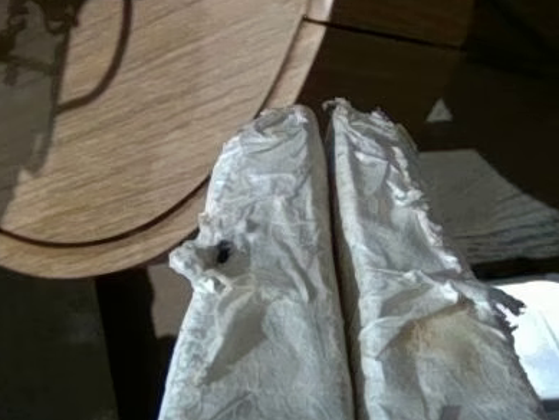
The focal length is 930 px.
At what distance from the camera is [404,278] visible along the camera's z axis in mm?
95

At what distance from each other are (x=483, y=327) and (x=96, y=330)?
3.702 feet

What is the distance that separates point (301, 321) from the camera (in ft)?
0.30

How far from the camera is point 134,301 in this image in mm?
1299

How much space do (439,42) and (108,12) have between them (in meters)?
0.19

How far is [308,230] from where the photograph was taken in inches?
3.94

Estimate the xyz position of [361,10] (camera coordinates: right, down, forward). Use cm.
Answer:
(3.8, -9.6, 44.7)

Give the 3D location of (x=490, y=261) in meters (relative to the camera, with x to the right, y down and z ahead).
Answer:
(0.228, 0.057, 1.024)

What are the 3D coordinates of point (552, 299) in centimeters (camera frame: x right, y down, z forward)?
(21.6, 7.2, 74.6)

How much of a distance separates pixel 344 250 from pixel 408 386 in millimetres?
20

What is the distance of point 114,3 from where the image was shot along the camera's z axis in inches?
20.09

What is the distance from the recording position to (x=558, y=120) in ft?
3.15

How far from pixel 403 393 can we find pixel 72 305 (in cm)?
111.3

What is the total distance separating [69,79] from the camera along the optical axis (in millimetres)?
536

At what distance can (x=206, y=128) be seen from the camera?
1.582 ft

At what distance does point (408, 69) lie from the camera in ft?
1.65

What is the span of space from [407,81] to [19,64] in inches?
9.34

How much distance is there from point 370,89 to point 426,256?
395mm
